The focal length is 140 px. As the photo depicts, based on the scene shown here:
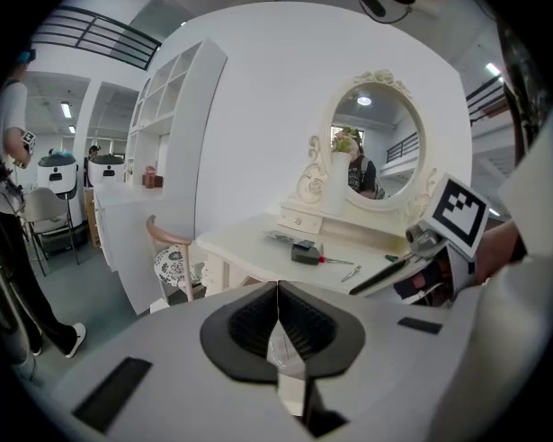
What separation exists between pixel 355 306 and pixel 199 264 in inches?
28.24

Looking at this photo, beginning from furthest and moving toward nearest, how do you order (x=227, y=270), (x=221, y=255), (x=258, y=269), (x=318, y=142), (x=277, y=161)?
1. (x=277, y=161)
2. (x=318, y=142)
3. (x=227, y=270)
4. (x=221, y=255)
5. (x=258, y=269)

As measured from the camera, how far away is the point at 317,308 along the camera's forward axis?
67 millimetres

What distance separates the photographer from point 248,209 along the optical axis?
0.76m

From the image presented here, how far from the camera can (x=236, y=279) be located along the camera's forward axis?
0.33 meters

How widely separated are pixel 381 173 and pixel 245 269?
67.3cm

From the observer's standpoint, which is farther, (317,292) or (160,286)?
(160,286)

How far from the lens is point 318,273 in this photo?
275mm

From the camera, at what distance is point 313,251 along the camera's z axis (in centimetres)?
33.1

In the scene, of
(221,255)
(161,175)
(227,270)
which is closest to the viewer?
(221,255)

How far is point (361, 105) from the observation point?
461mm

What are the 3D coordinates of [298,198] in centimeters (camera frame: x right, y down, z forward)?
(10.5, -10.8, 62.4)

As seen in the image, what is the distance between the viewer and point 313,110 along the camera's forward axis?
1.740 ft

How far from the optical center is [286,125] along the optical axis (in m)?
0.59

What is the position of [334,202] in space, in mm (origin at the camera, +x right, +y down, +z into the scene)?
(221, -70, 486)

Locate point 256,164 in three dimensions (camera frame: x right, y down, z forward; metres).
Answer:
(-0.107, -0.303, 0.693)

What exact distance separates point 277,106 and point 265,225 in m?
0.64

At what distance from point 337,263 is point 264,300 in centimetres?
29.5

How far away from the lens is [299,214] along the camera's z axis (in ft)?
1.71

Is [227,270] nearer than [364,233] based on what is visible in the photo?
Yes

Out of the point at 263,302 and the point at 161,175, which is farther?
the point at 161,175

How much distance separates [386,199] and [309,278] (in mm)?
535

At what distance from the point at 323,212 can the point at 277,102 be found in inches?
24.83
